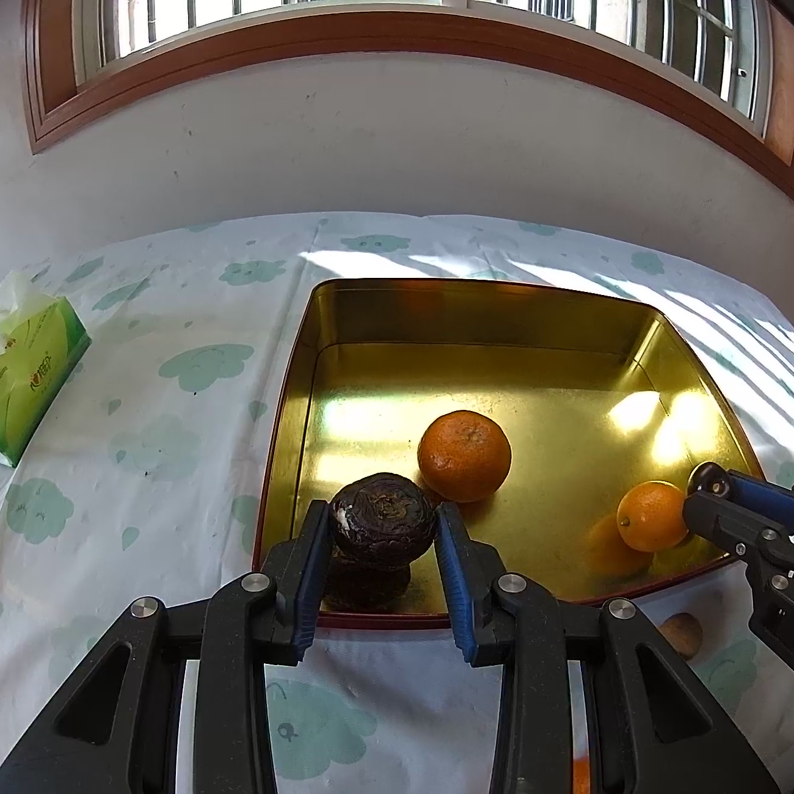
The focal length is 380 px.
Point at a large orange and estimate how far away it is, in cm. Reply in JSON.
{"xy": [464, 455], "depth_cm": 15.4}
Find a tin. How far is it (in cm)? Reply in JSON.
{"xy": [502, 306], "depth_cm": 21.9}
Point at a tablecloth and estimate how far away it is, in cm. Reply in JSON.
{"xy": [136, 428], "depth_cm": 19.7}
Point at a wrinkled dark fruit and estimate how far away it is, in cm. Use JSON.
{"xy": [383, 517], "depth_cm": 10.6}
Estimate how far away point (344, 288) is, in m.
0.207
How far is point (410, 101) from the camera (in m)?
0.384
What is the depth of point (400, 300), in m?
0.216
